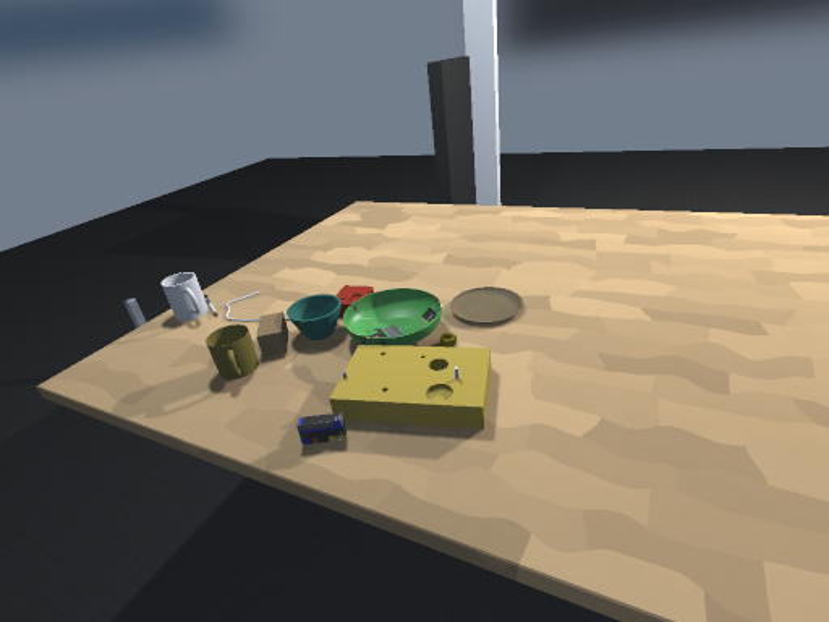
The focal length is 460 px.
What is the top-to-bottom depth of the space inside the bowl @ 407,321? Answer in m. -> 0.04 m
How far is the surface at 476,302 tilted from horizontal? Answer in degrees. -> 2°
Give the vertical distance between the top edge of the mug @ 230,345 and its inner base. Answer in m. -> 0.07 m
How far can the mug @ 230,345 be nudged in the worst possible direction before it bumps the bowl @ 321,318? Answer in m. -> 0.07 m
